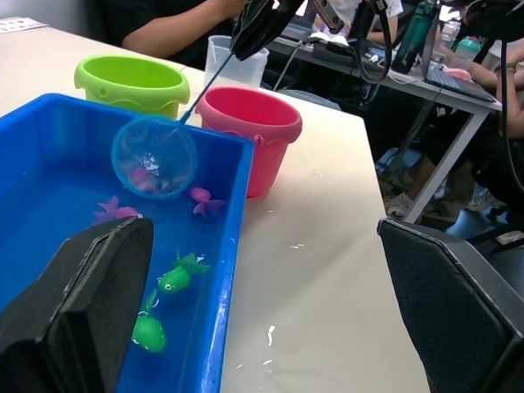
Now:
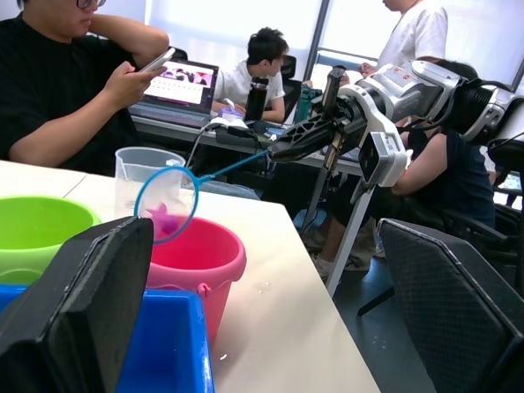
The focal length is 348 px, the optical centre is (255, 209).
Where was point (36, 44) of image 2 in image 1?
out of view
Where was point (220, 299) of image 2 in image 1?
[275, 158]
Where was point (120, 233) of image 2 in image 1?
on the gripper
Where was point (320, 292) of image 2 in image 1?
[374, 190]
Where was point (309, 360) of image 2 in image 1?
[344, 232]
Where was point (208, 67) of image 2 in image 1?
out of view
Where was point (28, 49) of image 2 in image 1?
out of view
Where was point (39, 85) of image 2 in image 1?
out of view
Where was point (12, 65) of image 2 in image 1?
out of view
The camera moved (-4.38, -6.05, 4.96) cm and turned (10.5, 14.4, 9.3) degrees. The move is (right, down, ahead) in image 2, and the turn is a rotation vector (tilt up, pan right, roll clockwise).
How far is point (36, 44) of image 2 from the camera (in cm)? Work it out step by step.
In image 1: out of view, so can't triangulate
Depth ≈ 83.9 cm
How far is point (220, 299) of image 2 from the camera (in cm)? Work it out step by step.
In image 1: (275, 158)
Lens distortion: small
With the camera's turn undone = (275, 158) rotated by (-10.5, -14.4, -9.3) degrees = (184, 226)
Disparity in y = 226 - 299 = -73 px
Pixels from centre = 226 - 209 = 17 px
Depth = (focal length × move down - pixels from centre × move ahead) / disparity = (348 × (-6.05) - 17 × 4.96) / (-73) = (-2105.4 - 84.32) / (-73) = -2189.72 / (-73) = 30.0 cm
